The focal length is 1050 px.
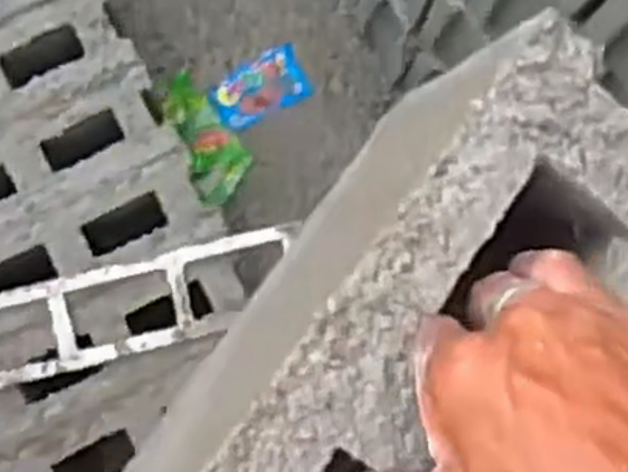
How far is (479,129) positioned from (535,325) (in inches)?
3.00

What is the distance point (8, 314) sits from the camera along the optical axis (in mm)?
1019

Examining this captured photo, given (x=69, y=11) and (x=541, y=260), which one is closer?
(x=541, y=260)

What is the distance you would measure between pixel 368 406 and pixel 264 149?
38.99 inches

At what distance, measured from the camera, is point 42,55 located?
3.457ft

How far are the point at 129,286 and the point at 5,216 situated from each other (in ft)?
0.462

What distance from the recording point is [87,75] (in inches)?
41.55

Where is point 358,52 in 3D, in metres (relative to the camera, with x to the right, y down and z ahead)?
(0.057, -0.233, 1.325)

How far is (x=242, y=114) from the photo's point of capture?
1.319 meters

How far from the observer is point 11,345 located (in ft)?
3.302

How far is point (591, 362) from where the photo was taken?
0.303 metres

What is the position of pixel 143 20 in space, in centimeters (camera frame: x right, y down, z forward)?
(-21.5, -27.0, 131.6)

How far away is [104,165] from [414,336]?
757 millimetres

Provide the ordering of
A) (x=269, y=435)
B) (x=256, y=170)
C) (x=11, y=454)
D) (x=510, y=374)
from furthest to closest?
1. (x=256, y=170)
2. (x=11, y=454)
3. (x=269, y=435)
4. (x=510, y=374)

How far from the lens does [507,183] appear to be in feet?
1.141

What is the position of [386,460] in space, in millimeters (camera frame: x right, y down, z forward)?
(23, 72, 339)

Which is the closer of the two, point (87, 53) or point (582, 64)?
point (582, 64)

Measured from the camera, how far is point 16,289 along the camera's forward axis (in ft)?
3.314

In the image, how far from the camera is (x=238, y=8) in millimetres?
1342

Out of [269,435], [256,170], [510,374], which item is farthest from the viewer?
[256,170]

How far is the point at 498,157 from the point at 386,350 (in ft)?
0.243

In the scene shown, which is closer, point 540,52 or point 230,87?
point 540,52

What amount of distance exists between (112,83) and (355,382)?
77.8 cm
